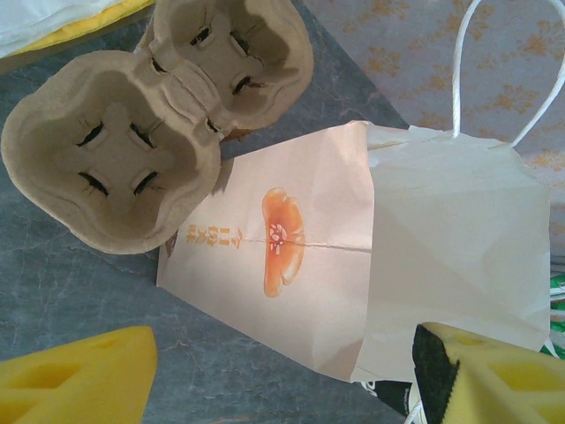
Camera-frame coordinates of the cardboard carrier (x right, y down, z forward), in meters?
(-0.113, -0.044, 0.234)

